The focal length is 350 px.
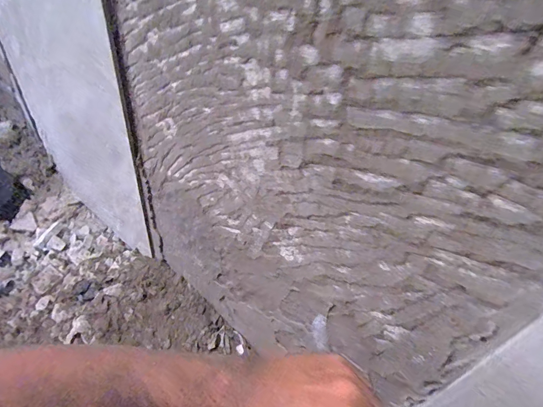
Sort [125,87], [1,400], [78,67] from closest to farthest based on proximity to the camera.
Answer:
[1,400] < [125,87] < [78,67]

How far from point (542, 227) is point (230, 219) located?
15.78 inches

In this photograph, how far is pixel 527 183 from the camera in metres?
0.268

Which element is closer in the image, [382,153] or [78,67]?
[382,153]

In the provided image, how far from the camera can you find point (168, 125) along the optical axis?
1.820 feet

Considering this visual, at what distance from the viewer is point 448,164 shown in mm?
299

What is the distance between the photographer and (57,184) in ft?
3.724

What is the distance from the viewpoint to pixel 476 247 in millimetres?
319

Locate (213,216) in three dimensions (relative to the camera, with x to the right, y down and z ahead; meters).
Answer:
(-0.101, 0.022, 0.603)

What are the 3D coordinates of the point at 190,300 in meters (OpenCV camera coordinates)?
(-0.185, 0.219, 0.788)

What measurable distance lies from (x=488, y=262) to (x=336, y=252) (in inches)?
6.44

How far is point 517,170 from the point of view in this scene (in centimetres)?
26.8

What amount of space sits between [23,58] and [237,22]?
90.0cm

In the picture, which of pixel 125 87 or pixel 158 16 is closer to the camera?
pixel 158 16

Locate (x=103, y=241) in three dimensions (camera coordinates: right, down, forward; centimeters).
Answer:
(-48.4, 11.1, 99.0)

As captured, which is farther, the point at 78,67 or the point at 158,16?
the point at 78,67

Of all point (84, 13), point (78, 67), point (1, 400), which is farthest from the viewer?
point (78, 67)

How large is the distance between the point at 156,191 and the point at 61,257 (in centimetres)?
46.8

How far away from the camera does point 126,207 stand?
1.016 m

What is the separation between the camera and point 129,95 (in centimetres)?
58.3

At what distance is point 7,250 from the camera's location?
3.075 ft

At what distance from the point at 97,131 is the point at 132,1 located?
73.2cm

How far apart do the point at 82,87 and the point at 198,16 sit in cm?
79.9
